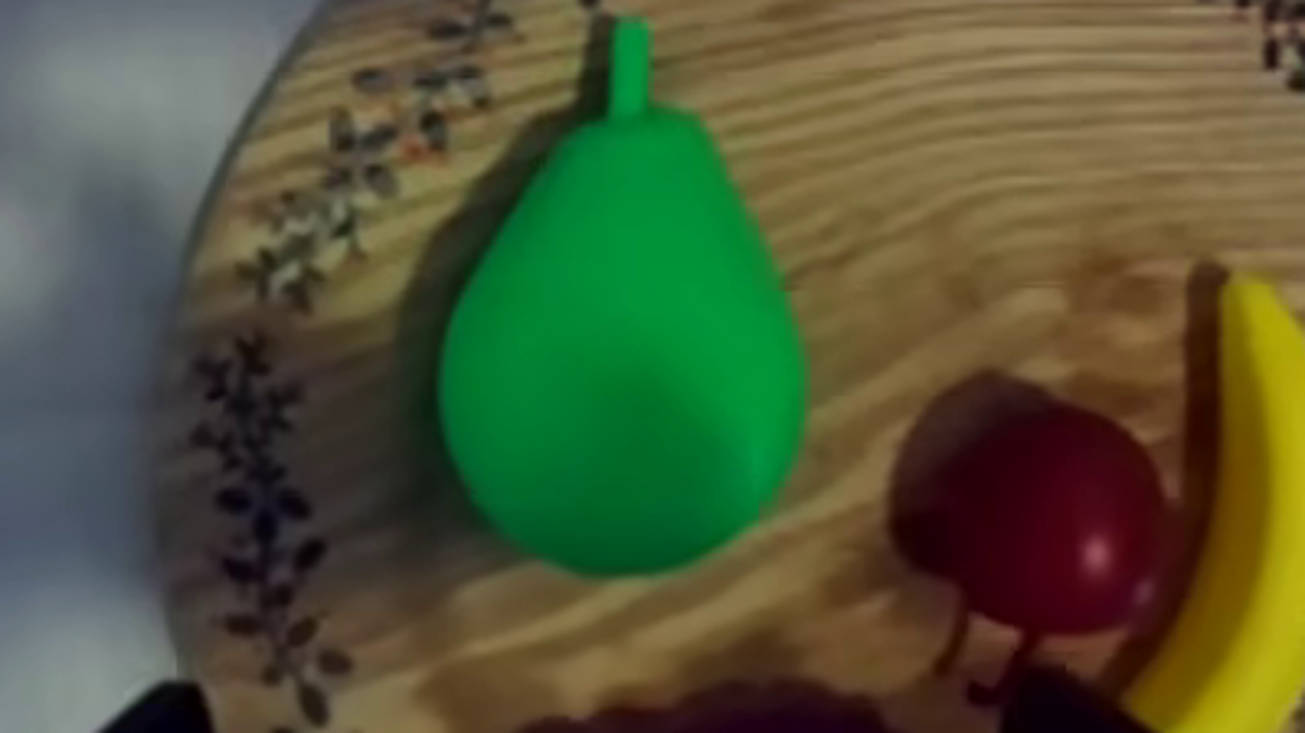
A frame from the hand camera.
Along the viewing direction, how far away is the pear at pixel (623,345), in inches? 8.9
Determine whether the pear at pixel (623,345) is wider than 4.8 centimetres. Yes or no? yes
